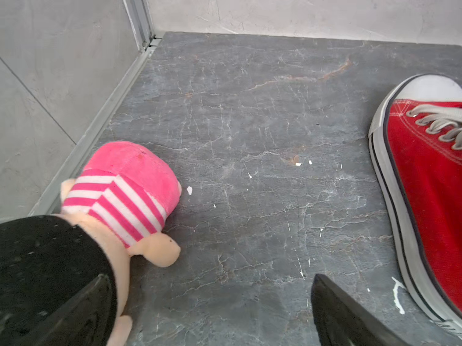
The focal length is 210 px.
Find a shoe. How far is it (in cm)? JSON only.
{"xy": [434, 148], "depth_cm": 18.1}
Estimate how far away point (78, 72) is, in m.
0.324
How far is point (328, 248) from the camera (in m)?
0.191
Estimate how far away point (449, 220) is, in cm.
15.4
